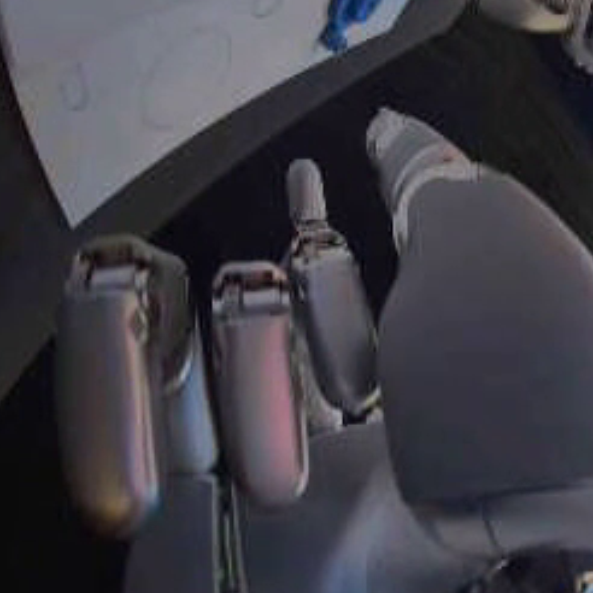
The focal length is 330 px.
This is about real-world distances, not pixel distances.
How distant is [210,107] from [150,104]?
0.06 meters

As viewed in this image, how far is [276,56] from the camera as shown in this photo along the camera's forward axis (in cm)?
23.2

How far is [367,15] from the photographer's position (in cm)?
23.0

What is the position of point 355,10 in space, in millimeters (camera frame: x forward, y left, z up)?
(223, -38, 187)

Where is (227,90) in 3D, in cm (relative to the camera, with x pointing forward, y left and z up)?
(22.3, 5.7, 11.8)

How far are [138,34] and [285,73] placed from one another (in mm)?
169

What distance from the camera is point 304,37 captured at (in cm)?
23.8

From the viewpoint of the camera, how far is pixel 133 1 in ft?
0.36

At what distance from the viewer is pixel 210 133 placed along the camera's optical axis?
0.27 m

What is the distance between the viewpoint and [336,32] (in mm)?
242

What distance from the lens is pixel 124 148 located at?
0.18 meters

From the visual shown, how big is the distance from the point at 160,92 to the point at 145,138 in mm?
30

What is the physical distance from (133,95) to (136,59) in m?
0.02

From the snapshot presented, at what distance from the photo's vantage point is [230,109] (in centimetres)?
24.8

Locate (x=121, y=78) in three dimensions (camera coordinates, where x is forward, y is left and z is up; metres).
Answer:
(0.140, 0.092, 0.080)

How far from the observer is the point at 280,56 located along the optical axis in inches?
9.31
